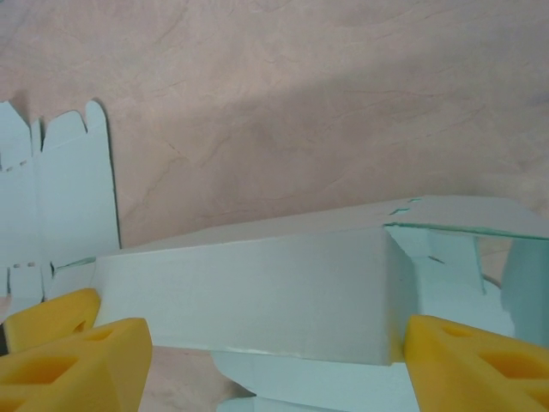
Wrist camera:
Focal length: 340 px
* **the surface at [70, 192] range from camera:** 408mm
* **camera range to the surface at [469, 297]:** 189mm
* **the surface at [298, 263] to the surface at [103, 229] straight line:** 336mm
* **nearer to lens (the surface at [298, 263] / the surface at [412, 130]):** the surface at [298, 263]
